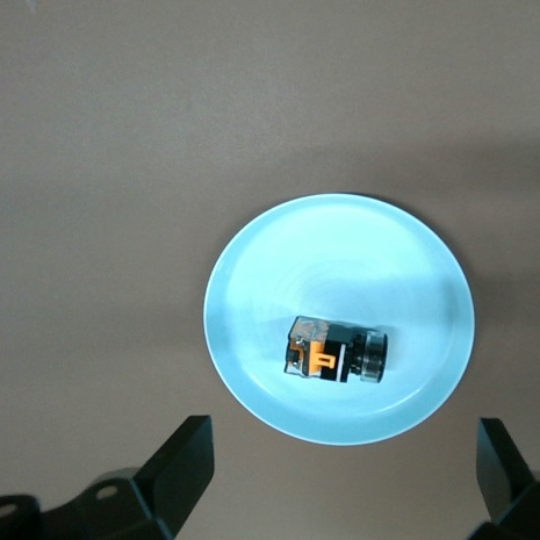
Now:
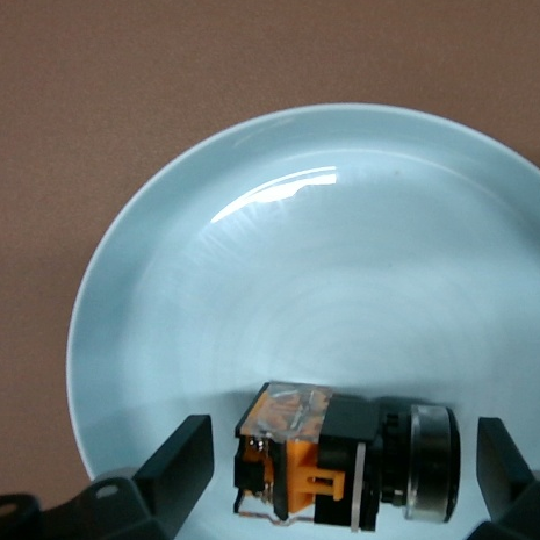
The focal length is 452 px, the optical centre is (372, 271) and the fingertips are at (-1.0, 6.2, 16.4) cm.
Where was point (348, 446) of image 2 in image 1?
[337, 345]
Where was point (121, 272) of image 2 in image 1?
[231, 260]
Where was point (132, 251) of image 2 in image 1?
[237, 251]
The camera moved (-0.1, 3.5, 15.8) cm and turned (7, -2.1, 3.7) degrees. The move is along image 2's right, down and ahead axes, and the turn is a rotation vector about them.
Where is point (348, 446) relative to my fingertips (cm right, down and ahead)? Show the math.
Match in image 1: (337, 345)
Lens distortion: small
Without the rotation = (337, 345) rotated by (-7, 2.1, -3.7) degrees = (360, 405)
Disparity in y = 405 − 446 = -41 px
Pixels from centre = 405 − 271 = 134 px
Depth = (focal length × move down − pixels from centre × move ahead) ÷ disparity = (452 × 3.5 − 134 × 15.8) ÷ (-41) = (1582 − 2117.2) ÷ (-41) = -535.2 ÷ (-41) = 13.1 cm
Right of the camera = (x − centre x) × depth ÷ focal length = (348 − 372) × 13.1 ÷ 452 = -0.7 cm
Down from the camera = (y − centre y) × depth ÷ focal length = (446 − 271) × 13.1 ÷ 452 = 5.1 cm
From the fingertips = (right, down, depth) − fingertips = (-0.7, 5.1, 13.1) − (-1.0, 6.2, 16.4) = (0.3, -1.1, -3.3) cm
Between the fingers? maybe
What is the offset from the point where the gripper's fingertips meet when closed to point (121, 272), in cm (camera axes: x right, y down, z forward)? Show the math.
Match in image 1: (231, 260)
Lens distortion: small
Without the rotation = (231, 260) rotated by (-7, 2.1, -3.7) degrees = (250, 324)
Disparity in x = 250 − 121 = 129 px
Pixels from centre = 250 − 372 = -122 px
Depth = (focal length × move right − pixels from centre × move ahead) ÷ disparity = (452 × (-0.1) − (-122) × 15.8) ÷ 129 = (-45.2 − (-1927.6)) ÷ 129 = 1882.4 ÷ 129 = 14.6 cm
Right of the camera = (x − centre x) × depth ÷ focal length = (121 − 372) × 14.6 ÷ 452 = -8.1 cm
Down from the camera = (y − centre y) × depth ÷ focal length = (272 − 271) × 14.6 ÷ 452 = 0.0 cm
From the fingertips = (right, down, depth) − fingertips = (-8.1, 0.0, 14.6) − (-1.0, 6.2, 16.4) = (-7.1, -6.2, -1.8) cm
Between the fingers? no
